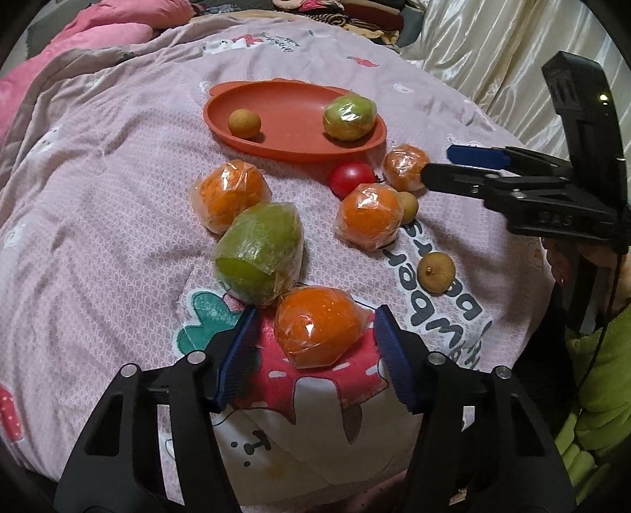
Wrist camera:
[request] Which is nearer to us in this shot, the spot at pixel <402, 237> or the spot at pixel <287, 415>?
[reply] The spot at pixel <287, 415>.
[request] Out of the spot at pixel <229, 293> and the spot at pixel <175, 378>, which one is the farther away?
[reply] The spot at pixel <229, 293> is farther.
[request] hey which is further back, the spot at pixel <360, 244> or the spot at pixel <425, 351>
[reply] The spot at pixel <360, 244> is the farther one.
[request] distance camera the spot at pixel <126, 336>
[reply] I'd estimate 0.089 meters.
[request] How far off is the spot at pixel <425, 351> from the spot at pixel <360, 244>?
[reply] Straight line: 0.078 meters.
